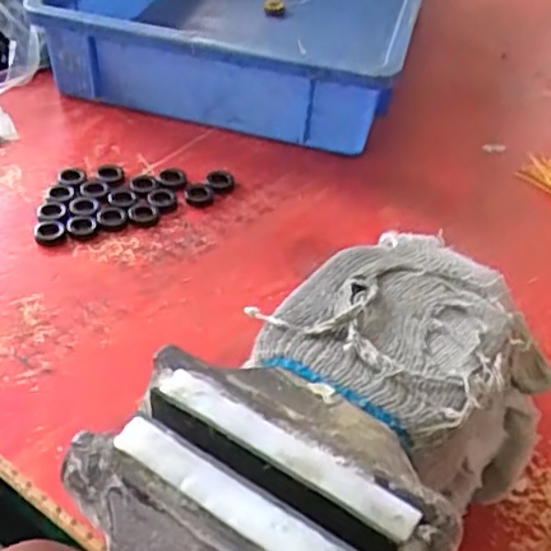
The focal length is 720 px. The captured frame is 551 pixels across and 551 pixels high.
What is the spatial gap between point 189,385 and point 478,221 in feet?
1.15

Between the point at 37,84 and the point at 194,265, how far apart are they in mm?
265

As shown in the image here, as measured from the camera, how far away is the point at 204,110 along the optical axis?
0.58 m

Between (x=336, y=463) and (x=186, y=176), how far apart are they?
13.77 inches

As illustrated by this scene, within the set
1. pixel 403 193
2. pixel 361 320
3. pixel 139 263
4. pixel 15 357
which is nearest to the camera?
pixel 361 320

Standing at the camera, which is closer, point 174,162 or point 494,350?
point 494,350

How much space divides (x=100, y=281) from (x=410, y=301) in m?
0.22

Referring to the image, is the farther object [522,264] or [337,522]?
[522,264]

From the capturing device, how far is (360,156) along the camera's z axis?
561mm

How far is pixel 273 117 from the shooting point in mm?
556

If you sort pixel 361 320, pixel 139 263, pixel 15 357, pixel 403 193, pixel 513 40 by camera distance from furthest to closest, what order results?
pixel 513 40 > pixel 403 193 > pixel 139 263 > pixel 15 357 > pixel 361 320

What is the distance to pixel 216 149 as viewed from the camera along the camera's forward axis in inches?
21.51

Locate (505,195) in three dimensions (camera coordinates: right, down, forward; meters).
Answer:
(0.171, -0.059, 0.550)

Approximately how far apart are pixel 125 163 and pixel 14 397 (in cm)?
22.3

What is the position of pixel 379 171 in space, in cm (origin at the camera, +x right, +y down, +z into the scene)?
(7.7, -7.7, 54.2)

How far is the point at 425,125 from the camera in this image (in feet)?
1.96

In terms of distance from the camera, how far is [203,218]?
1.606 ft

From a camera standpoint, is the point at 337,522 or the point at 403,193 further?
the point at 403,193

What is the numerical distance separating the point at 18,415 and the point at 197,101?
0.30m

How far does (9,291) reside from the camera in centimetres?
42.1

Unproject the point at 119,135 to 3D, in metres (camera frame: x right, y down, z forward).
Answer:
(-0.122, -0.109, 0.558)

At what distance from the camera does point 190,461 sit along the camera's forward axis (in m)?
0.20

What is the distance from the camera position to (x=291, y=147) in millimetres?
563
